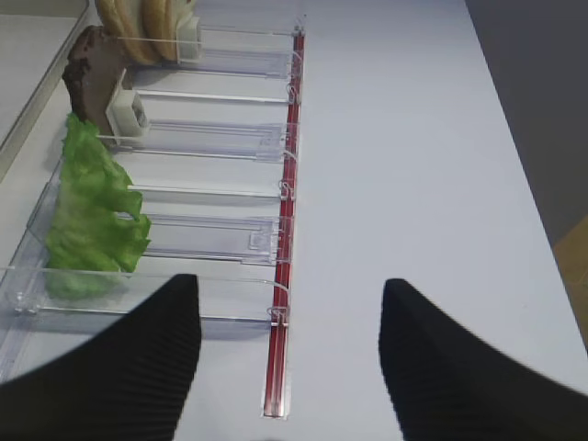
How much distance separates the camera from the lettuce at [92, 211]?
approx. 27.0 centimetres
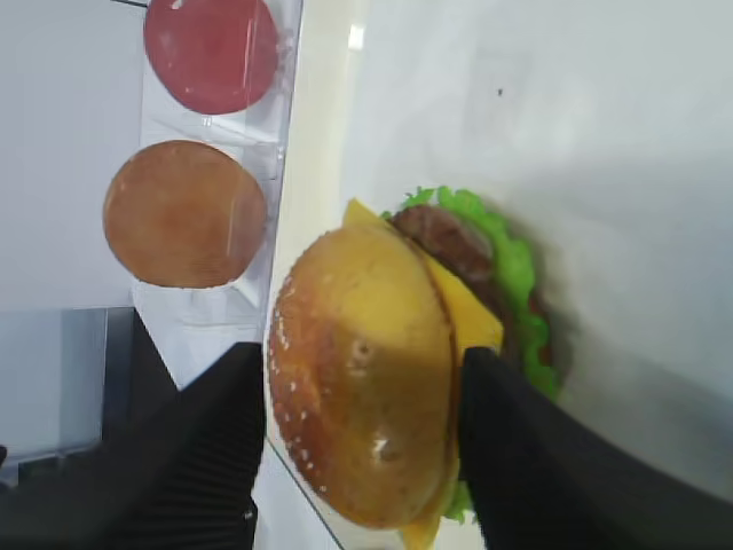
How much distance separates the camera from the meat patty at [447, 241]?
approx. 16.6 centimetres
